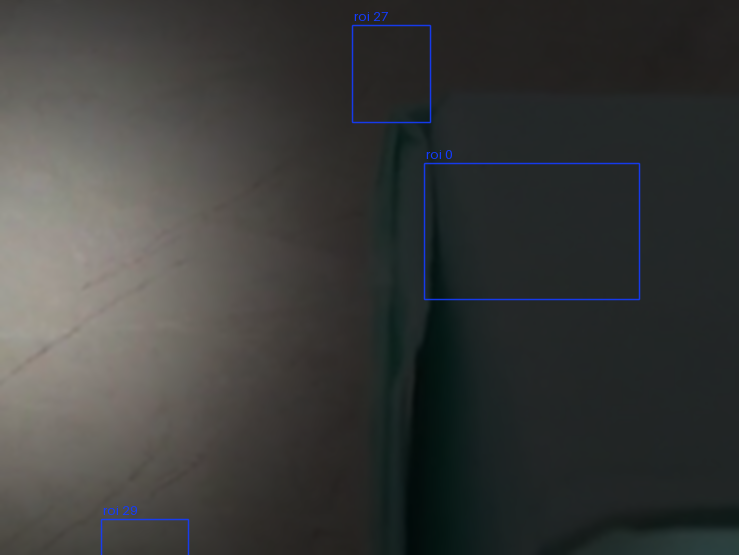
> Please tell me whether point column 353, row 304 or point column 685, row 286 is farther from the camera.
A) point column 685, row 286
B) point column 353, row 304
B
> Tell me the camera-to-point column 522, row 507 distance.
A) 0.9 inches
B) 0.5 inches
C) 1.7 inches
C
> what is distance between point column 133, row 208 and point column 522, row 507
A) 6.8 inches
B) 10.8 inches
A
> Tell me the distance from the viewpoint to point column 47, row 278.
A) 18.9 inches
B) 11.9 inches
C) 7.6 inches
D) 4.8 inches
C
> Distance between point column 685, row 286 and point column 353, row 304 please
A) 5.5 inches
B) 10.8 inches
A
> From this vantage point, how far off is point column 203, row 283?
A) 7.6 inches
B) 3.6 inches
A
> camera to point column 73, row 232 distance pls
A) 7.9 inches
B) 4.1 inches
A
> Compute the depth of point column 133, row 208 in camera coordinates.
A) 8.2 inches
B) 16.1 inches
A
